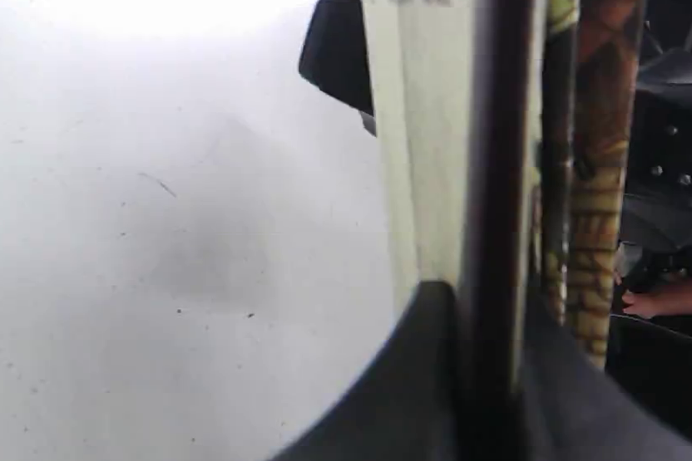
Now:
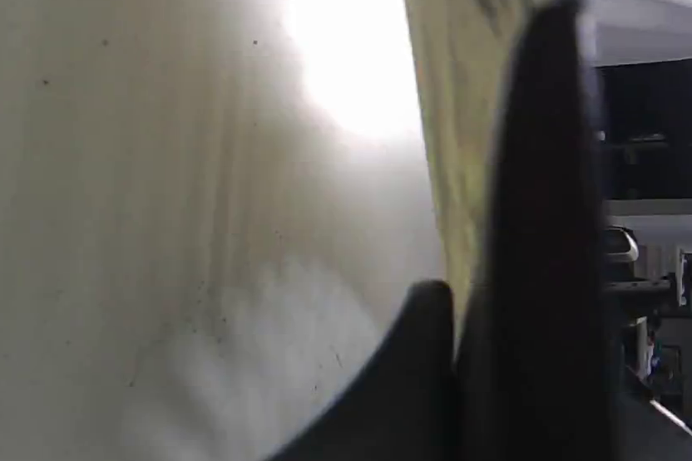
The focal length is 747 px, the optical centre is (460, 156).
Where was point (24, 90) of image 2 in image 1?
out of view
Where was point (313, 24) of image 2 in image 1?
out of view
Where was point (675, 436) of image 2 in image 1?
on the gripper
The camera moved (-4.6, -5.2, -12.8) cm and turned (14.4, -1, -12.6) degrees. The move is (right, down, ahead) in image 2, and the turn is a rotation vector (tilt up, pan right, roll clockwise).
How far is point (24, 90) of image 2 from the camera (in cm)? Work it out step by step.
Match in image 1: out of view, so can't triangulate
Depth: about 19.1 cm
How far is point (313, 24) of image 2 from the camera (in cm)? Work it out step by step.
Match in image 1: out of view, so can't triangulate
Depth: about 37.2 cm
